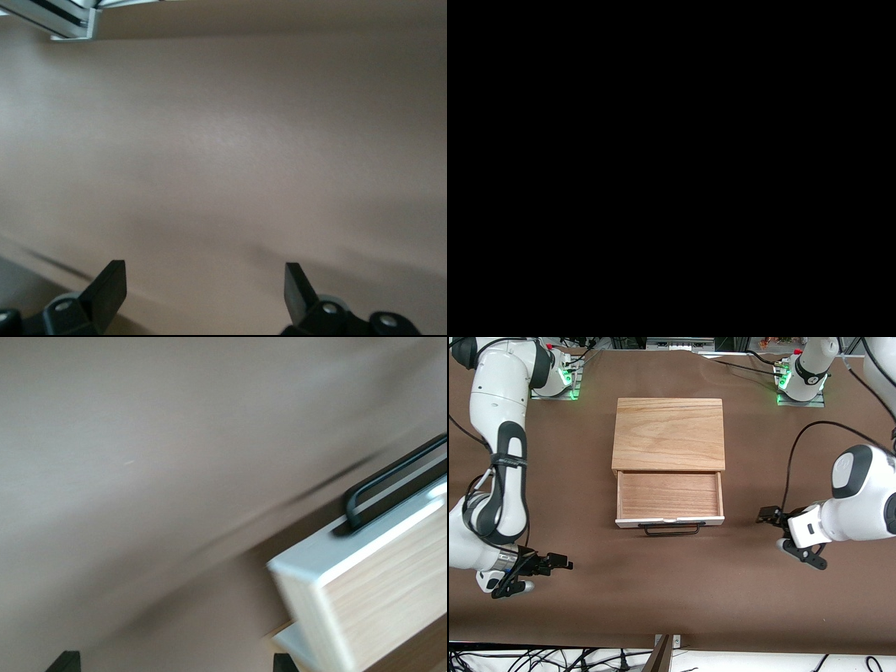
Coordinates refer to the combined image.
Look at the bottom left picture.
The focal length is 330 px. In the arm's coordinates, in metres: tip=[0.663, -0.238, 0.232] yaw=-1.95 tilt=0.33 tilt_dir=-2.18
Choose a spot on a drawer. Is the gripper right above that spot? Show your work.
Drawer: pixel (399, 583)
Spot straight below the gripper: (125, 557)
Gap right in the picture ≈ 0.291 m
Gap up in the picture ≈ -0.031 m
Picture right, in the arm's axes = (cos(yaw), sin(yaw)) = (cos(-1.95), sin(-1.95)) = (-0.370, -0.929)
Picture up, in the arm's axes = (-sin(yaw), cos(yaw)) = (0.929, -0.370)
Move = gap right × picture right + gap up × picture up = 0.291 × (-0.370, -0.929) + (-0.031) × (0.929, -0.370) = (-0.136, -0.259) m
Target = tip + move = (0.663, -0.238) + (-0.136, -0.259) = (0.527, -0.497) m
Length of the move = √((-0.136)² + (-0.259)²) = 0.293 m
Lined up (within 0.02 m)? 0.293 ≥ 0.02, so no
